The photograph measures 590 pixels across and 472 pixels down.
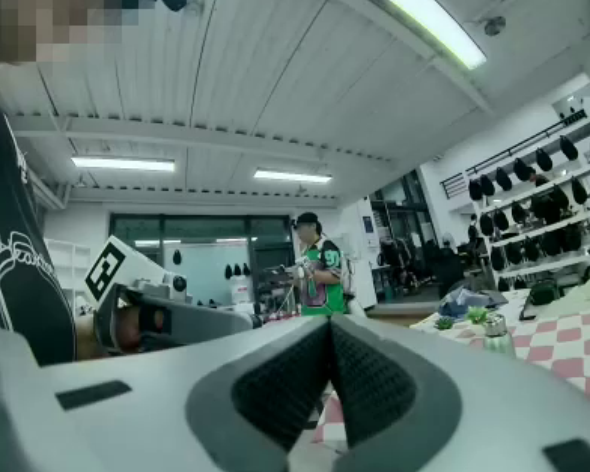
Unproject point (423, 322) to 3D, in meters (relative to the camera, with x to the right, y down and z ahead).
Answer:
(0.853, 0.617, 1.369)

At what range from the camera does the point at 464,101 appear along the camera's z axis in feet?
6.97

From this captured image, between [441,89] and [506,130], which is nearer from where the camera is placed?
[441,89]

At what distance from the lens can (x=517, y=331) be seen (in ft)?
1.61

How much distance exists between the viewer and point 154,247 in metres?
3.89

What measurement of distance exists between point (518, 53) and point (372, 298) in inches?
193.44

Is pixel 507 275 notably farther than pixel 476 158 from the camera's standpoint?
No

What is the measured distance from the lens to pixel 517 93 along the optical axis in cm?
174.4

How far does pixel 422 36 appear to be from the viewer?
125.2 cm

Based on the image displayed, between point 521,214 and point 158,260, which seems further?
point 158,260

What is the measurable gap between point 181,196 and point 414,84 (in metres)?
4.02

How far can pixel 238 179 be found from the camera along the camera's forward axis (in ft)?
12.30

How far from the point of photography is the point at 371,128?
8.818 ft

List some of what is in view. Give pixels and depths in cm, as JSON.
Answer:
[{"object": "tiny bottle", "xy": [495, 328], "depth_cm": 36.7}]

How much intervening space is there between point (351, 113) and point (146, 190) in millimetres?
3521

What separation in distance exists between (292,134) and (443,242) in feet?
17.48

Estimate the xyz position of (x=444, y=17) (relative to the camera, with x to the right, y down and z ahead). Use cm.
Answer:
(94.2, -142.4, 86.6)

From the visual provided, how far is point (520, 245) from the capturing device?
68.61 inches
